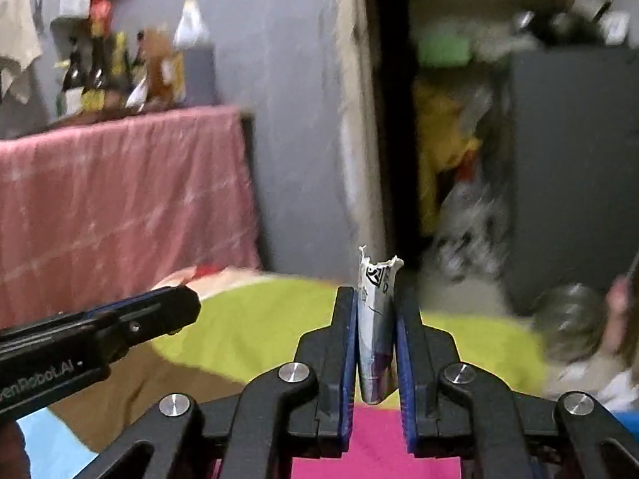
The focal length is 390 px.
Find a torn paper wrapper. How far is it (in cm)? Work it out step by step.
Location: (378, 378)
Endpoints: (357, 324), (395, 326)
Apparent size = sqrt((395 - 357)**2 + (326 - 324)**2) = 38 px
Real size ~ 1.0 cm
Distance from the camera = focal length * real size / apparent size = 390 * 1.0 / 38 = 10.3 cm
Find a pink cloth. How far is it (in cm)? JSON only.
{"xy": [74, 219], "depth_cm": 38.3}
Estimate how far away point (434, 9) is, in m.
1.78
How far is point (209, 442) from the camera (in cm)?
6.3
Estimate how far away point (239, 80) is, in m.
0.80
